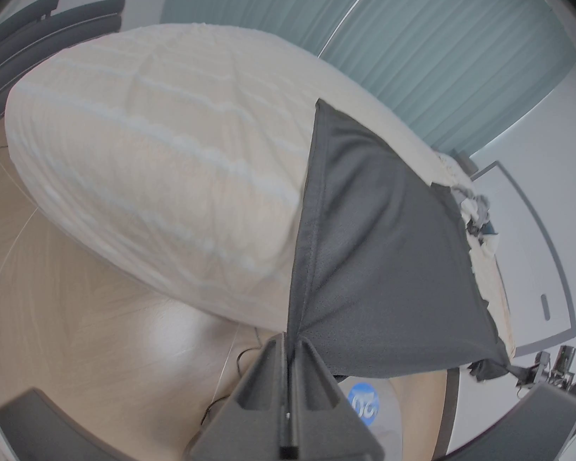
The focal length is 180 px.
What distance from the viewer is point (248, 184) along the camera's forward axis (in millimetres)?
147

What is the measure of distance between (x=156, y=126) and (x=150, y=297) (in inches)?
16.91

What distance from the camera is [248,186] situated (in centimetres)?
14.6

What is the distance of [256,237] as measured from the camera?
143 millimetres

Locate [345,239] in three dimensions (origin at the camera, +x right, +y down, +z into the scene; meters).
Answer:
(0.057, 0.009, 0.176)

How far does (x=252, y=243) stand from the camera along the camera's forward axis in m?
0.145

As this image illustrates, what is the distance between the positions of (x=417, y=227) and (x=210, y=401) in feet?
1.911

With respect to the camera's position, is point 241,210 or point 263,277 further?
point 263,277

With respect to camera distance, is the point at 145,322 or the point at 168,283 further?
the point at 145,322

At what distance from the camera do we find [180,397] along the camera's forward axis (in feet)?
0.942

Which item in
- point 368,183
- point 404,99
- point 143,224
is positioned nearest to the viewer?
point 143,224

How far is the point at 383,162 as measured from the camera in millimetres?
287

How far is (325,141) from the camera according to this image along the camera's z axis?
222 mm

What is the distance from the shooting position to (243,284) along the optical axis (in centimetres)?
18.3

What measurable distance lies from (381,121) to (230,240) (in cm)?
69.9

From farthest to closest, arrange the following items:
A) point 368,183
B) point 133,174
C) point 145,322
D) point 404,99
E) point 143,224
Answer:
point 404,99 > point 145,322 > point 368,183 > point 143,224 > point 133,174

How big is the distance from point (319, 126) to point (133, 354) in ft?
1.955

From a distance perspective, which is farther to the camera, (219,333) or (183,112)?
(219,333)

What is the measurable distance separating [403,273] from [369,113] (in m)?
0.567

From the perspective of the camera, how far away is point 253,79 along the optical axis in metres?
0.259

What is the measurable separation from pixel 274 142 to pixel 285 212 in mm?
91

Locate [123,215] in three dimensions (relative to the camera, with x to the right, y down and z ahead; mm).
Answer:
(-154, -17, 136)

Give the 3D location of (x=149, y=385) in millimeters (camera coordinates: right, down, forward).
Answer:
(-323, 351, 268)
